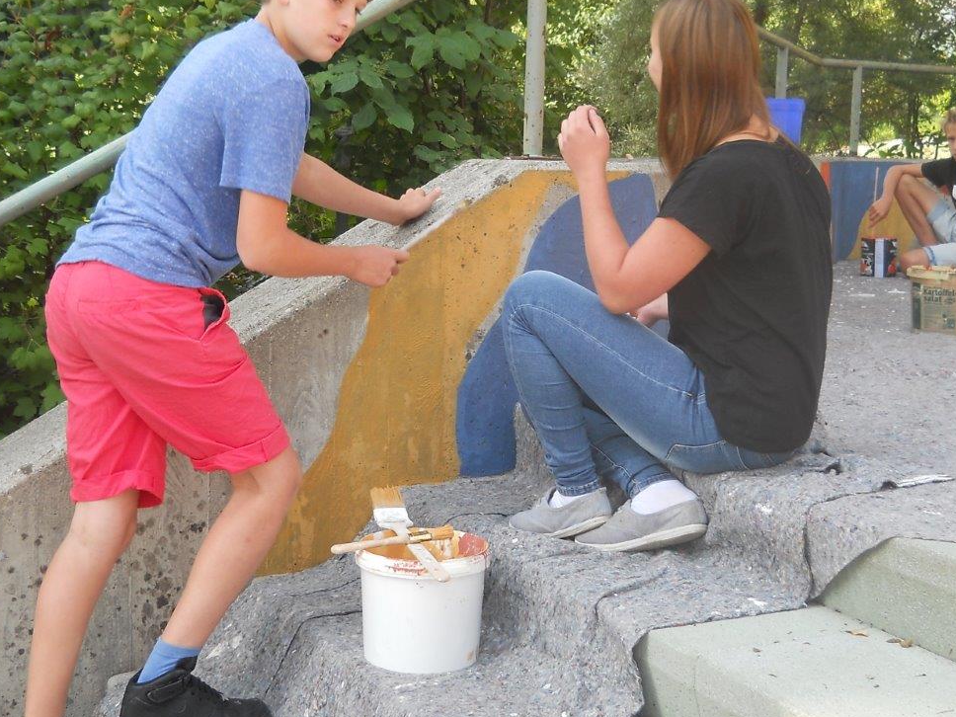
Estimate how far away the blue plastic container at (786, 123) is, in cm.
385.7
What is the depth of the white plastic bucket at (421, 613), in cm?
235.2
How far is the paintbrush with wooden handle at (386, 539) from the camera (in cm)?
241.2
